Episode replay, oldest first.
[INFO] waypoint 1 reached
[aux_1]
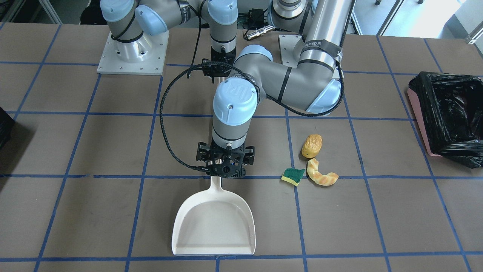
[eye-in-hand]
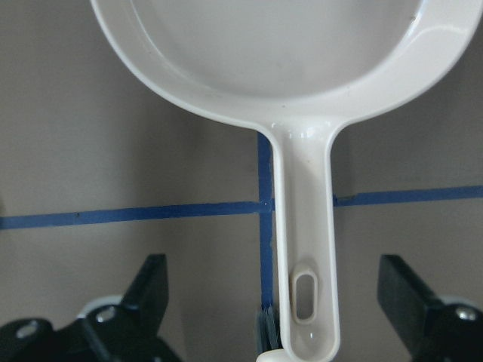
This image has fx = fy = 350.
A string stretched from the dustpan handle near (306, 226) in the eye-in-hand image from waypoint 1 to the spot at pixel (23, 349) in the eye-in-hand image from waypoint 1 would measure 16 cm.
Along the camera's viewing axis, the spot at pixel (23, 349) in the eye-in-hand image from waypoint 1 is 9 cm out.
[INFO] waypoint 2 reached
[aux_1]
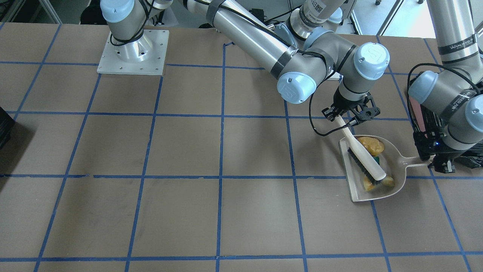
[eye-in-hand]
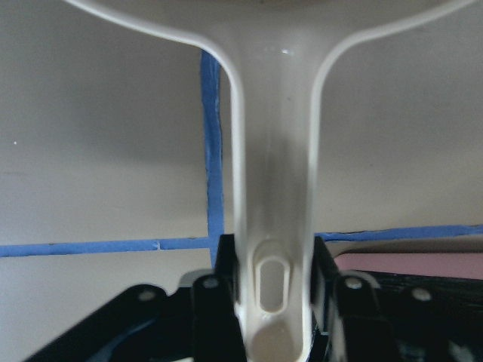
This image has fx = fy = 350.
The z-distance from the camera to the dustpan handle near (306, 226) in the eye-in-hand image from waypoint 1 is 21 cm.
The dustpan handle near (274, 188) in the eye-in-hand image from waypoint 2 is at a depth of 15 cm.
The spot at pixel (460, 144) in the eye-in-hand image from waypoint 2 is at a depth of 21 cm.
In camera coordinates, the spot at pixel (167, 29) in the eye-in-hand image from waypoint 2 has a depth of 13 cm.
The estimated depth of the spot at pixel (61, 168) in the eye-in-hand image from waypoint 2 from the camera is 20 cm.
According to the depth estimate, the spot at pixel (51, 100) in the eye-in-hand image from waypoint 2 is 18 cm from the camera.
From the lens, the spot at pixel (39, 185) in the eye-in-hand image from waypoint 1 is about 25 cm away.
